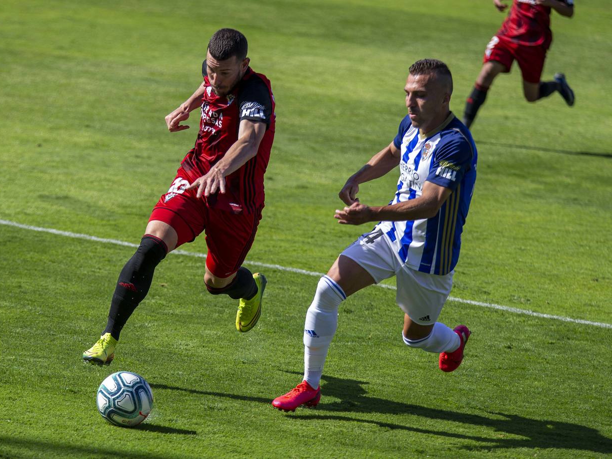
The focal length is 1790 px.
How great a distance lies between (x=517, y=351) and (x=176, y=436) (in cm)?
426

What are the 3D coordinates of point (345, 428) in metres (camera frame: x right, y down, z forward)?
(0.22, 1.12, 10.04)

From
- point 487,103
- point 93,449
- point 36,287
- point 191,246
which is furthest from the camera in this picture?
point 487,103

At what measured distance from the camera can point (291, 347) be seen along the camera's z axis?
12578 mm

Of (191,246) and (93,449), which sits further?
(191,246)

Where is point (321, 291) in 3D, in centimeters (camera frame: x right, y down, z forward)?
(9, 36, 1043)

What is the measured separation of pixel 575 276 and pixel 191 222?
6.65 metres

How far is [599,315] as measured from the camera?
14896 millimetres

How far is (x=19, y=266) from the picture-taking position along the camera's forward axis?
15.0 metres

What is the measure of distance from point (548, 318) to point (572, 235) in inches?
203

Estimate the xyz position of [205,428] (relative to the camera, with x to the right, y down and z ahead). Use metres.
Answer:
(-0.54, 1.07, 9.64)

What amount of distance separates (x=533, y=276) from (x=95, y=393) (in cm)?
722

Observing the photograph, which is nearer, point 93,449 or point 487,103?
point 93,449

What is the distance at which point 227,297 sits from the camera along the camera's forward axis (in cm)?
1452

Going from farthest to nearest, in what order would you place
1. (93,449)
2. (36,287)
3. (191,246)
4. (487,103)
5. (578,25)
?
1. (578,25)
2. (487,103)
3. (191,246)
4. (36,287)
5. (93,449)

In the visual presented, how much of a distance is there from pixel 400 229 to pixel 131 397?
85.0 inches

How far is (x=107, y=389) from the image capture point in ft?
31.2

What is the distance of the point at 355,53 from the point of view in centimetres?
3870

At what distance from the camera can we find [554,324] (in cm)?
1428

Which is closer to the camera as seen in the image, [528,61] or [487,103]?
[528,61]

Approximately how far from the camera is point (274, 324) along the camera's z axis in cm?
1341

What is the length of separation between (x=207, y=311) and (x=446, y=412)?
337 cm

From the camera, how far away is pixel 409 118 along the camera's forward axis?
34.9 feet
